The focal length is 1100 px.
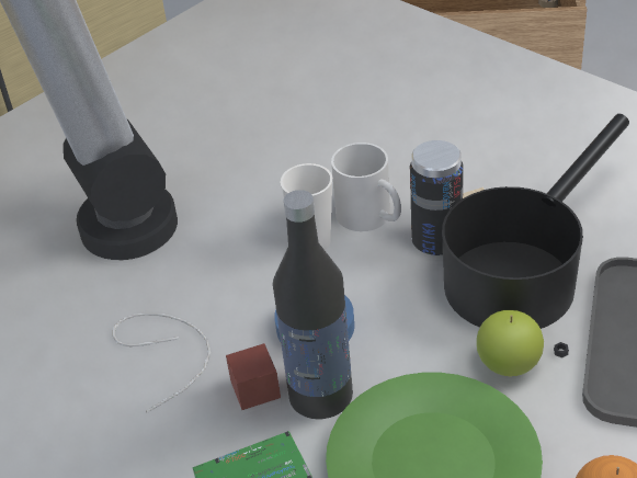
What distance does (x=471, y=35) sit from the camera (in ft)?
6.097

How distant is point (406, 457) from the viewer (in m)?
1.225

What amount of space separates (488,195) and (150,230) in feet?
1.491

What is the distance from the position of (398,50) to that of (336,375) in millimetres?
771

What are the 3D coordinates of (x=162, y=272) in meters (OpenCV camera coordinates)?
(-0.209, 0.045, 1.483)

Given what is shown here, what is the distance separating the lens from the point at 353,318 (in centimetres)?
136.7

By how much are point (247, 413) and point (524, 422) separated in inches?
12.54

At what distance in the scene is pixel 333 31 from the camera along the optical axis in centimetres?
190.2

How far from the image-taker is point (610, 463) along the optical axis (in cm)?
111.6

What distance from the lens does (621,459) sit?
1.121 metres

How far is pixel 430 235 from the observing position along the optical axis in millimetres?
1437

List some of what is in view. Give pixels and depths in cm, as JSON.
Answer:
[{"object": "block", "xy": [253, 376], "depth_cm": 127.0}, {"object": "bottle", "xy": [311, 317], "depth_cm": 116.5}, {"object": "jar", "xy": [433, 191], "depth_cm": 138.6}]

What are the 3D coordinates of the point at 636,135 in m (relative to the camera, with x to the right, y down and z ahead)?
(0.467, -0.152, 1.624)

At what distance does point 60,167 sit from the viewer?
167.4 centimetres

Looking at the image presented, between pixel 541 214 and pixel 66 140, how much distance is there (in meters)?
0.637
